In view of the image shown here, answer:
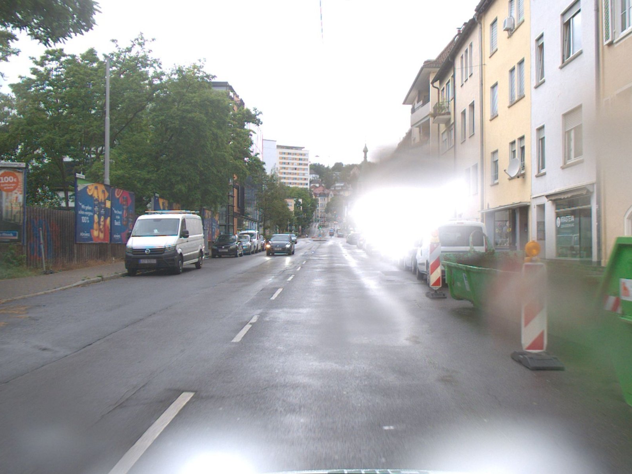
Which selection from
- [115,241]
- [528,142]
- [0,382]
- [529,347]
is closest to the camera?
[0,382]

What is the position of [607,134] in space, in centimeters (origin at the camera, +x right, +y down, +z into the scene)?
(842, -281, 1805)

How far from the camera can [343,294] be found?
15196 mm

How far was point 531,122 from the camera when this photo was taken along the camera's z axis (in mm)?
24994

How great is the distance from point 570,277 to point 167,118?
3484 cm

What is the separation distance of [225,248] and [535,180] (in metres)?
21.2

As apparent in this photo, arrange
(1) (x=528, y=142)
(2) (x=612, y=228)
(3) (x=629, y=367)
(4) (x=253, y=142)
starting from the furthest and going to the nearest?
1. (4) (x=253, y=142)
2. (1) (x=528, y=142)
3. (2) (x=612, y=228)
4. (3) (x=629, y=367)

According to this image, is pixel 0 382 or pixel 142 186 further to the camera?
pixel 142 186

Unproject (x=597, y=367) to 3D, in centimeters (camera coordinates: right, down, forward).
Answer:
(306, 135, 680)

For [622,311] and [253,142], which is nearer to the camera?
[622,311]

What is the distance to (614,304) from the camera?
6039 mm

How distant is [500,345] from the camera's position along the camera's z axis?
8080 millimetres

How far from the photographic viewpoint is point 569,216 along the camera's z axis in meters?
21.1

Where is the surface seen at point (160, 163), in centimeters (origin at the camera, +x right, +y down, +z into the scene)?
(-1023, -465, 4257)

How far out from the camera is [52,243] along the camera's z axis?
2455 centimetres

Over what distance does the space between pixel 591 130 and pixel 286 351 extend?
15316 mm

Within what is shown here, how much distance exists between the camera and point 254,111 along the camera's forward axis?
5658 centimetres

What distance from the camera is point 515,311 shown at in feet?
37.2

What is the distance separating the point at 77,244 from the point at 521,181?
61.0 feet

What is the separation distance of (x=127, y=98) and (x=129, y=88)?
2.43 m

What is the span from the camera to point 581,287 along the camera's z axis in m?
7.95

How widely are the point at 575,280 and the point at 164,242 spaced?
727 inches

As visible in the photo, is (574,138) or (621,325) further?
(574,138)
